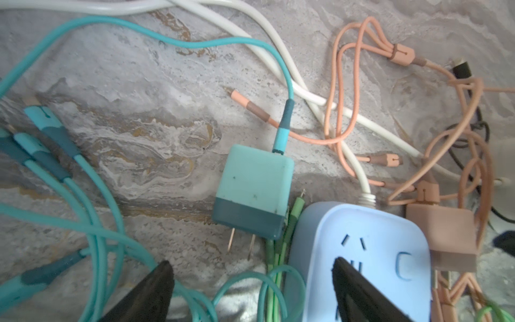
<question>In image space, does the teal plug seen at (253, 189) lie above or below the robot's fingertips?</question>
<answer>above</answer>
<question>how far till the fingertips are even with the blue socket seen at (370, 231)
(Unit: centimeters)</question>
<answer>approximately 2.5 cm</answer>
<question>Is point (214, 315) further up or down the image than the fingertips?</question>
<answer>down</answer>
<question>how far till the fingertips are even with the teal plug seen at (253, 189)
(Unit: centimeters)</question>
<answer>approximately 2.5 cm</answer>
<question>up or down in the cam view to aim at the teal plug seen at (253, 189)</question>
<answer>up</answer>
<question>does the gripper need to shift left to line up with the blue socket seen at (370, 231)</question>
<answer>no</answer>
